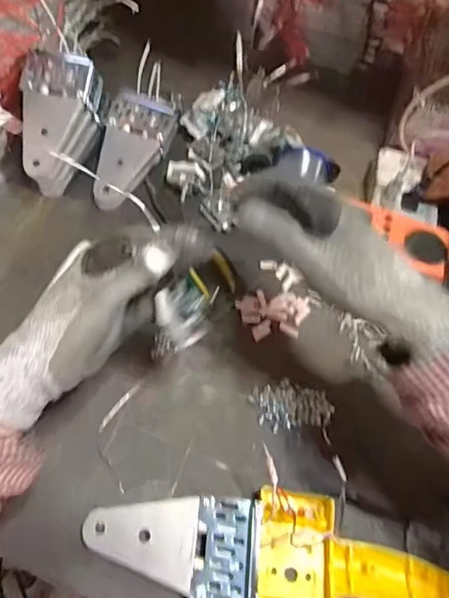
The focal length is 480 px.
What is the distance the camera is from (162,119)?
550 mm

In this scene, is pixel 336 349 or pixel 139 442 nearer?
pixel 139 442

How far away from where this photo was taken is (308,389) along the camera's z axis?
0.484 meters

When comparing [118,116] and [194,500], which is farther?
[118,116]

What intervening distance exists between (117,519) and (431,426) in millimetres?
258

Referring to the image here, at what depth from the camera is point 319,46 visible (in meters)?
0.663

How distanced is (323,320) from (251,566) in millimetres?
238

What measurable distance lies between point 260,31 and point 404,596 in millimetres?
699

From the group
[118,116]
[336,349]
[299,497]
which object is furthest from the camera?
[118,116]

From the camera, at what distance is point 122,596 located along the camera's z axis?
38.6 cm

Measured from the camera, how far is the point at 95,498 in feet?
1.346

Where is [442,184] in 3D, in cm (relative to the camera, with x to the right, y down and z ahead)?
(24.1, -12.9, 55.0)

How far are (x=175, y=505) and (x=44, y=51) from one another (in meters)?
0.489

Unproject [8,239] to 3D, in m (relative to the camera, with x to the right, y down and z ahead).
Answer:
(-0.241, -0.067, 0.513)

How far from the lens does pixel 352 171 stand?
0.631 metres

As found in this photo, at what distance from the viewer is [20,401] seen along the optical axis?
0.304 m

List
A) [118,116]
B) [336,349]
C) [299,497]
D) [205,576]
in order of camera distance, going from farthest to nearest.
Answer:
1. [118,116]
2. [336,349]
3. [299,497]
4. [205,576]

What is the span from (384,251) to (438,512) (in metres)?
0.269

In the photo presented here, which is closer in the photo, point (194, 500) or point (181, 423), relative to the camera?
point (194, 500)

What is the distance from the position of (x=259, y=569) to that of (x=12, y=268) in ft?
1.212

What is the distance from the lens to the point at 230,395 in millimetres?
474

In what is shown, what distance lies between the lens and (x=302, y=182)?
1.062 ft

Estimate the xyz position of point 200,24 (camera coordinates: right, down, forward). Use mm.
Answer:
(-37, -430, 720)
